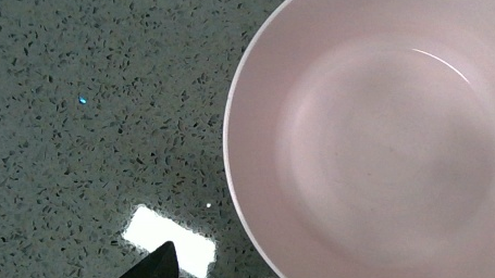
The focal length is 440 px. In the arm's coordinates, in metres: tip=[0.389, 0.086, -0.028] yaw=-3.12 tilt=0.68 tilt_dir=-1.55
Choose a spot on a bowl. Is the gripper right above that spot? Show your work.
Bowl: at (415, 123)
Where the gripper would land: (329, 240)
Offset right in the image ≈ 0.034 m
Offset up in the image ≈ 0.048 m
Image right, in the arm's axes = (cos(yaw), sin(yaw)) = (cos(-3.12), sin(-3.12)) = (-1.000, -0.022)
Image up, in the arm's axes = (-sin(yaw), cos(yaw)) = (0.022, -1.000)
Move = offset right × image right + offset up × image up = 0.034 × (-1.000, -0.022) + 0.048 × (0.022, -1.000) = (-0.033, -0.049) m
New position = tip + move = (0.389, 0.086) + (-0.033, -0.049) = (0.356, 0.037) m
Distance to move = √((-0.033)² + (-0.049)²) = 0.059 m
Lined up (within 0.02 m)? 0.059 ≥ 0.02, so no
